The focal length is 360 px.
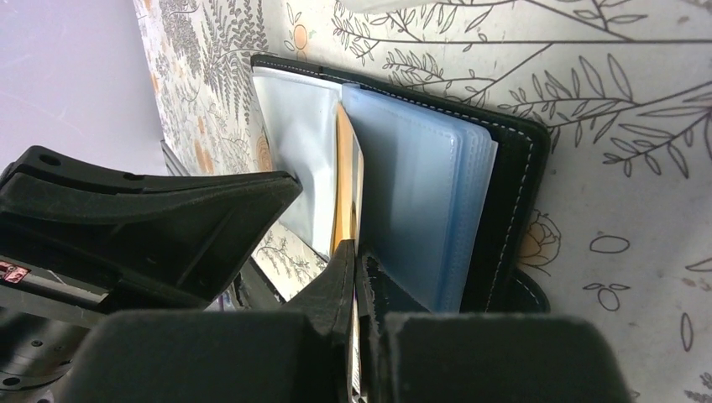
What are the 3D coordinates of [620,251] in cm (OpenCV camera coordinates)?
(5.9, 1.0, 8.1)

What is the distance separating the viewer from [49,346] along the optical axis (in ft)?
0.538

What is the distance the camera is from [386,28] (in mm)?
122

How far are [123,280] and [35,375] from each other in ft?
0.224

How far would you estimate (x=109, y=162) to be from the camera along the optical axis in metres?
0.630

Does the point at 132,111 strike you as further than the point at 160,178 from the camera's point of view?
Yes

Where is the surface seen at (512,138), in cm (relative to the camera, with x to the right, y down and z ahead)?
(3.8, -1.7, 9.0)

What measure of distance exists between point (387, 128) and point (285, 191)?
9.1 cm

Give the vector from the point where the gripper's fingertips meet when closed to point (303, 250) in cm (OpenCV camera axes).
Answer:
(-3.5, 1.1, 8.5)

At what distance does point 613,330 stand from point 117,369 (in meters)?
0.100

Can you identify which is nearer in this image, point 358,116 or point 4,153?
point 358,116

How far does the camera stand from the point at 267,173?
197mm

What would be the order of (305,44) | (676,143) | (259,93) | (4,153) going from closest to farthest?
(676,143), (305,44), (259,93), (4,153)

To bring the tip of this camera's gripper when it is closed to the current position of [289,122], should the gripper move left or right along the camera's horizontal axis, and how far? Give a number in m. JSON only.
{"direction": "left", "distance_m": 0.035}

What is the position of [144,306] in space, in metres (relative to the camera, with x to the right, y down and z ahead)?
(-0.103, 0.049, 0.173)

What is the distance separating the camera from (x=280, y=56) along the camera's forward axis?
7.44 inches

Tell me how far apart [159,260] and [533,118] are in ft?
0.569

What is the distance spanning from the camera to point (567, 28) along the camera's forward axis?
3.06 inches

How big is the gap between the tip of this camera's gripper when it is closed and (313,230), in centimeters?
5.8

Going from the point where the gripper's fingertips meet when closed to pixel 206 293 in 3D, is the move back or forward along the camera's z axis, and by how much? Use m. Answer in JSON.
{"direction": "forward", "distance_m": 0.042}

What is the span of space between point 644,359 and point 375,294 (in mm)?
63

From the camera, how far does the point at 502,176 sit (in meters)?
0.094

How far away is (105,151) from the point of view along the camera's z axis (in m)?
0.618

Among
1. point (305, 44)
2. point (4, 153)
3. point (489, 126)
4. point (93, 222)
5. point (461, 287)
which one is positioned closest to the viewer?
point (489, 126)

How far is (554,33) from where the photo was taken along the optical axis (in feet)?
0.263

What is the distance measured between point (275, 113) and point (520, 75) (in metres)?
0.135

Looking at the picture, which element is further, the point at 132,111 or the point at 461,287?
the point at 132,111
